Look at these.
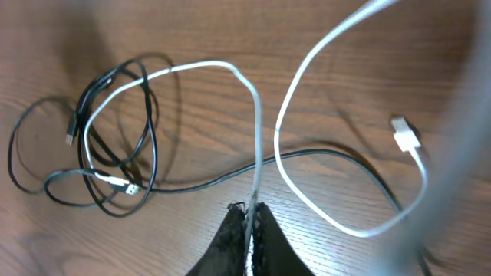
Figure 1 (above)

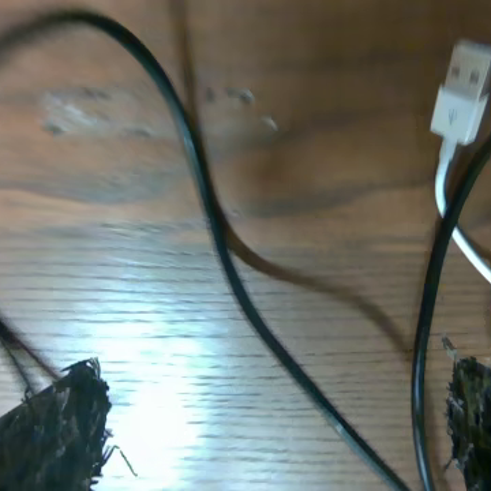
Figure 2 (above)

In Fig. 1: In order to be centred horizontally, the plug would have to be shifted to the left.
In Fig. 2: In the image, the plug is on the right.
